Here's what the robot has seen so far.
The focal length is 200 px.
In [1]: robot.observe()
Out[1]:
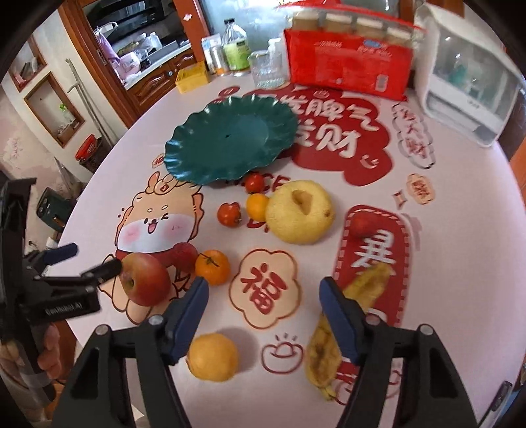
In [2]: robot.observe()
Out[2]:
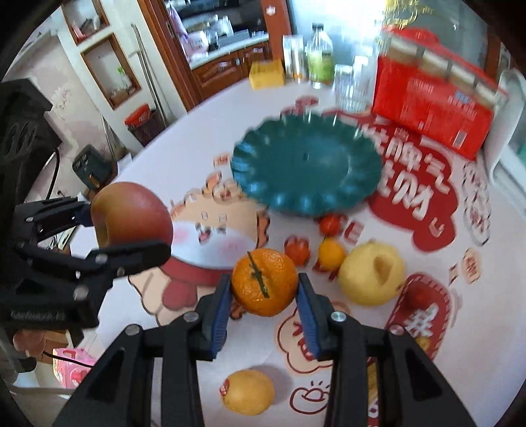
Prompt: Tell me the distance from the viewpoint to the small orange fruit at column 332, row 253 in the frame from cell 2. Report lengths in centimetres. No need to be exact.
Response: 21

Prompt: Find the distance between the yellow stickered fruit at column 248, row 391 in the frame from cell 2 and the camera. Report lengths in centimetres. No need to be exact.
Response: 14

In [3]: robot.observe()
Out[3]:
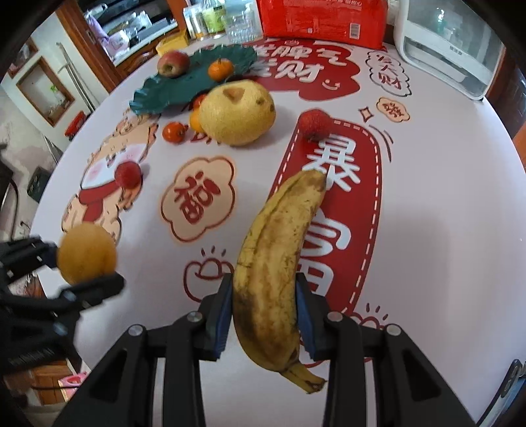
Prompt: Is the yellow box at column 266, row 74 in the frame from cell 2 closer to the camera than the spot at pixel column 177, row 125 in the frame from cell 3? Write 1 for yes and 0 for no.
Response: 0

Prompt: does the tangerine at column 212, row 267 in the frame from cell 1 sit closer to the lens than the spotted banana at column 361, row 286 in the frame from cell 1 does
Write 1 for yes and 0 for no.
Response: 0

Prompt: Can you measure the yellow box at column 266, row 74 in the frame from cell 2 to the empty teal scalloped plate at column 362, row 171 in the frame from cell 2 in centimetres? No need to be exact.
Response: 42

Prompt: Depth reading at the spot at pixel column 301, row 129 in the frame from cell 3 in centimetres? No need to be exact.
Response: 17

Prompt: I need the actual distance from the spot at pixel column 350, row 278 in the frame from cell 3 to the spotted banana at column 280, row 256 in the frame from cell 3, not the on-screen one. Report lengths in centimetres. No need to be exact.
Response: 7

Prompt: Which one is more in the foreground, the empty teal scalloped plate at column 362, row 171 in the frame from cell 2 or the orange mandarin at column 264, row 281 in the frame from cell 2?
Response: orange mandarin

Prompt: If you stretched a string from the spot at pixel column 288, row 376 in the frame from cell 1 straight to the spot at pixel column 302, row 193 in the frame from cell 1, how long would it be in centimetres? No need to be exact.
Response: 19

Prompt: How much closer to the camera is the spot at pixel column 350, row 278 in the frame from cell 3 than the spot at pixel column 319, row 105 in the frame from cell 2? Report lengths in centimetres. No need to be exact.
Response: 27

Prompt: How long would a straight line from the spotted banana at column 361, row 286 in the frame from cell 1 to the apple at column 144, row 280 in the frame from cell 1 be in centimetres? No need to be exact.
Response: 22

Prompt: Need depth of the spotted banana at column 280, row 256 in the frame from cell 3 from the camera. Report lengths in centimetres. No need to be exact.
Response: 10

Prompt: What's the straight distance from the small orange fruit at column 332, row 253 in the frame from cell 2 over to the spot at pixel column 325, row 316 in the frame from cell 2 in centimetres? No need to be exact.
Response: 14

